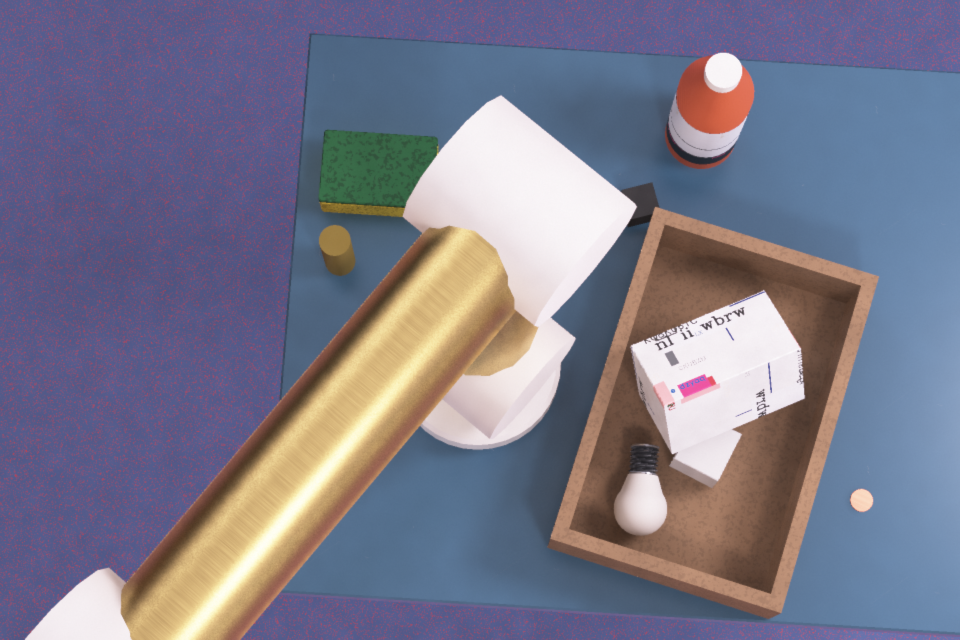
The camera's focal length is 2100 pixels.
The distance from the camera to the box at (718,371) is 173cm.
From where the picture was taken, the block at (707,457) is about 178cm away.
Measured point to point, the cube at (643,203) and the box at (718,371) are 20cm apart.
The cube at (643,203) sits 185cm from the camera.
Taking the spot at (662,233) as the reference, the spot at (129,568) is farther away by 92cm.
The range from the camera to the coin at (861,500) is 183cm.
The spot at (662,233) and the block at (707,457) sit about 20cm from each other.
